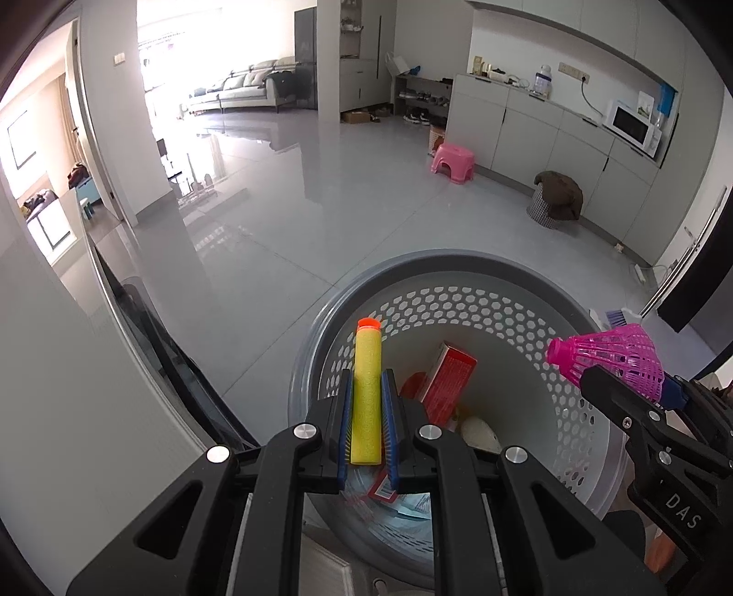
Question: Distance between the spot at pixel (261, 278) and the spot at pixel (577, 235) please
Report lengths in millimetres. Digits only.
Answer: 2035

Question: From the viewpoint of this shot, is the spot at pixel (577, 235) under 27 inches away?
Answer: No.

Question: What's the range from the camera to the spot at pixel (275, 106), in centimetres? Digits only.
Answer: 318.3

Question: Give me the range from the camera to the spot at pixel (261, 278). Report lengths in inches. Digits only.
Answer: 47.2

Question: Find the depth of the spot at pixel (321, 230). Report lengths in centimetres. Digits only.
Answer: 142.5

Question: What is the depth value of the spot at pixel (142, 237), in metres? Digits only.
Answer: 1.427

